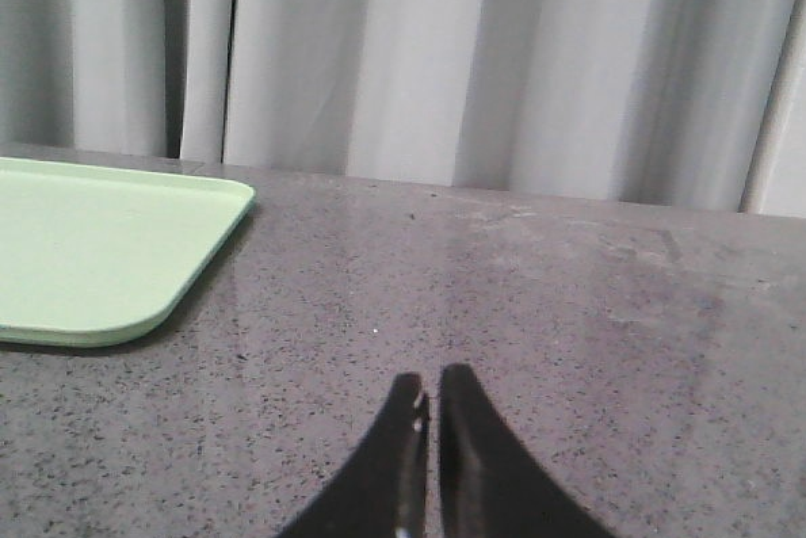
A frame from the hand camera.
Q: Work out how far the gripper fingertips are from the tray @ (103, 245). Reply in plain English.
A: Around 14.8 inches, I'd say.
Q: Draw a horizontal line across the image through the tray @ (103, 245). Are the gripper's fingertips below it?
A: Yes.
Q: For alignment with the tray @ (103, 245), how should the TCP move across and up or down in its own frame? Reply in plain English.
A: The gripper should go 8.4 inches to the left and 3.3 inches down.
